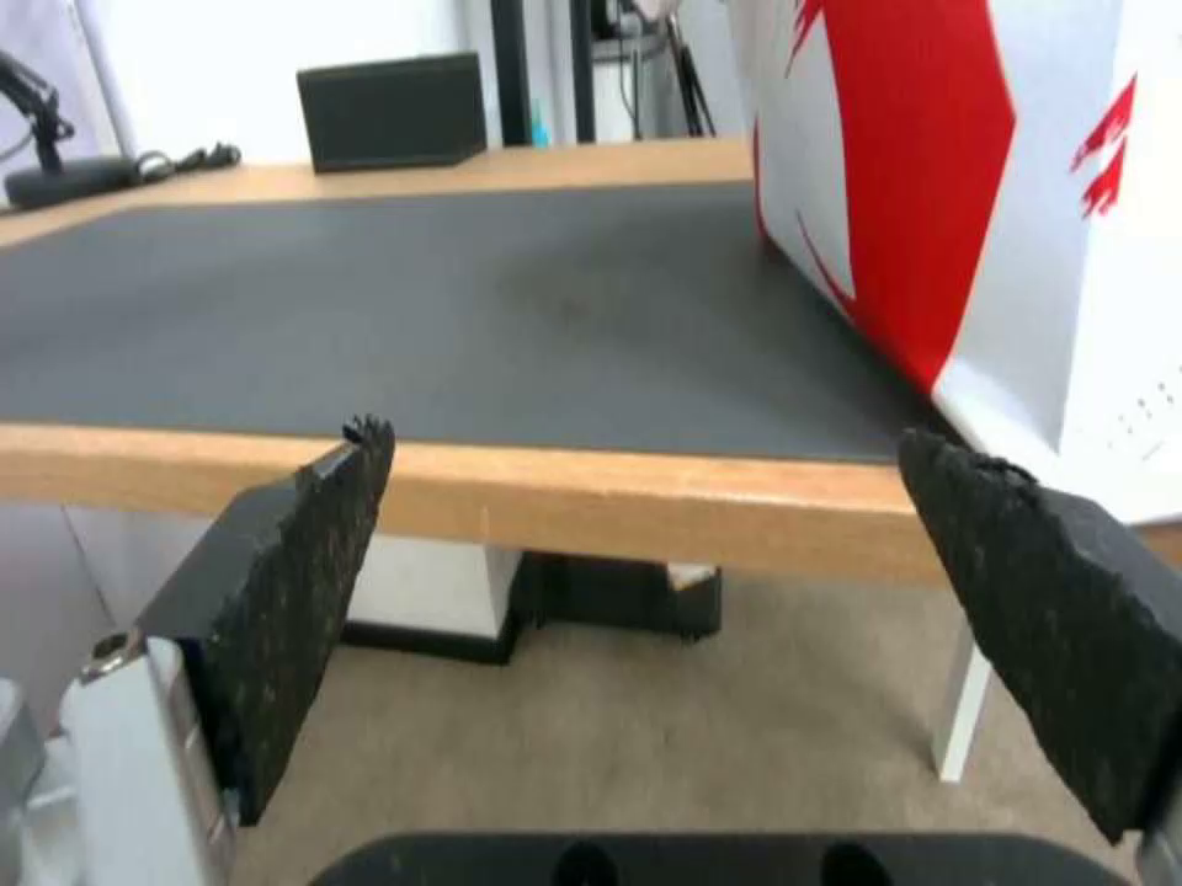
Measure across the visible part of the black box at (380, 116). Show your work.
Actual size ≈ 22.9 cm
Edges: (305, 124), (483, 106)
Apparent size = √((483 - 305)² + (124 - 106)²) = 179 px
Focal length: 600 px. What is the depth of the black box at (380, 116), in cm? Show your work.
Distance = focal length × actual size / apparent size = 600 × 22.9 / 179 = 76.8 cm
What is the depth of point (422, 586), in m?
1.290
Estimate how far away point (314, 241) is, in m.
0.509
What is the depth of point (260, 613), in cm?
8.3
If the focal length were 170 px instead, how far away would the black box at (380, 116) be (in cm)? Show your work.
Distance = focal length × actual size / apparent size = 170 × 22.9 / 179 = 21.7 cm
